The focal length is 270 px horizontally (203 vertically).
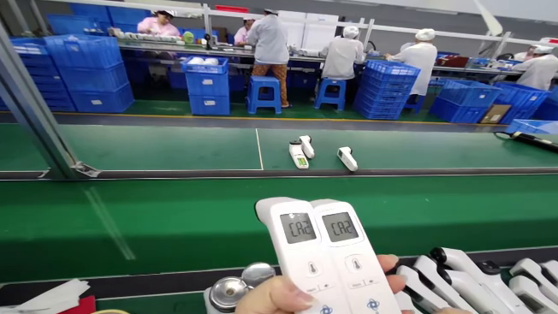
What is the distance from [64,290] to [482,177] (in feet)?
3.07

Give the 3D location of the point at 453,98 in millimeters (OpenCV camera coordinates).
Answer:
(2250, -992, 3441)

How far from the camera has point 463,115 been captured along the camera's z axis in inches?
138.22

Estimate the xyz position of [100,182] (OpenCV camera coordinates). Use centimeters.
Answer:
(-43.9, 8.4, 67.3)

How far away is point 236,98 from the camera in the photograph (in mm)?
3584

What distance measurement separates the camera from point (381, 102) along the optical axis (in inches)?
126.15

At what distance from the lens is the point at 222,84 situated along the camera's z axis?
9.593ft

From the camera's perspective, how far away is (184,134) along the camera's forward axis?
0.92 m

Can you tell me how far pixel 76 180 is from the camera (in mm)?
637

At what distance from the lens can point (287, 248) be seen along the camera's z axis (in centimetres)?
17.6

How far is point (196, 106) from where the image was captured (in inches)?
113.61

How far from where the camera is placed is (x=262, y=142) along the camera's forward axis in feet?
2.87

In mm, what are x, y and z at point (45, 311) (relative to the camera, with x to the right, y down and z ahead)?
(-297, 261, 333)
